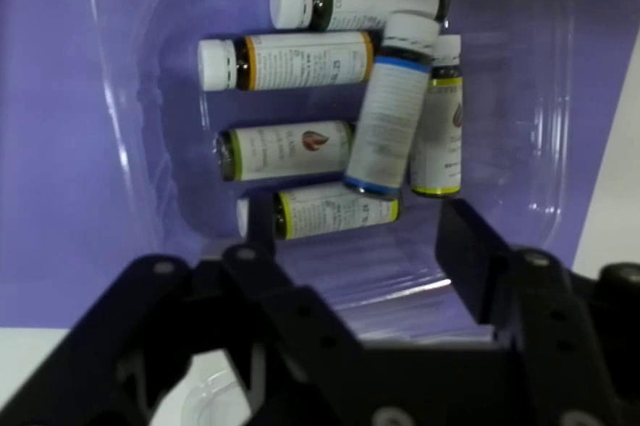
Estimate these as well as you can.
Q: Not the length, the width: how wide is the bottle at pixel (391, 110)? Report lengths in meters. Number only.
A: 0.024
Q: How much length does the bottle at pixel (391, 110) have? Report lengths in meters. Number only.
A: 0.079
Q: What depth does the camera see the bottle at pixel (391, 110) at? Report lengths in meters. Number only.
A: 0.222
